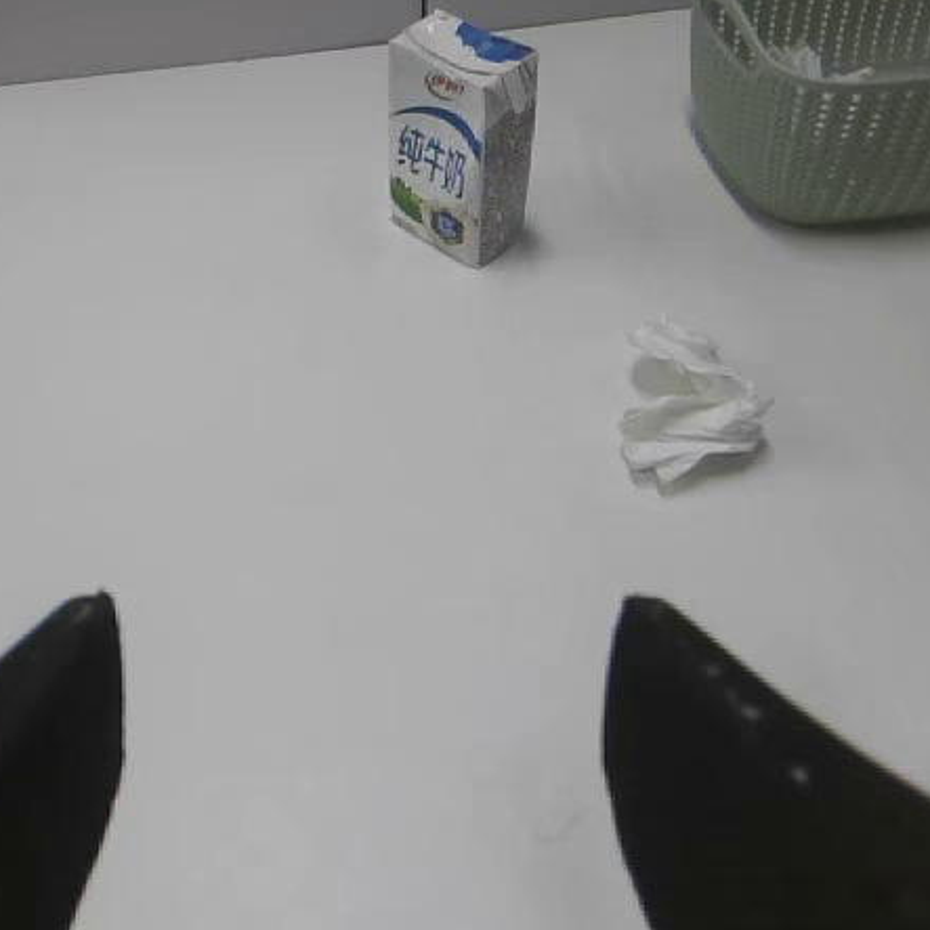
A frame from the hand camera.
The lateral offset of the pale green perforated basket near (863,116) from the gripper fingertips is 22.7 cm to the right.
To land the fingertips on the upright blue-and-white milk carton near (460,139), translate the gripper 5.1 cm to the right, 1.3 cm up and 37.7 cm forward.
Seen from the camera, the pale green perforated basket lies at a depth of 45.9 cm.
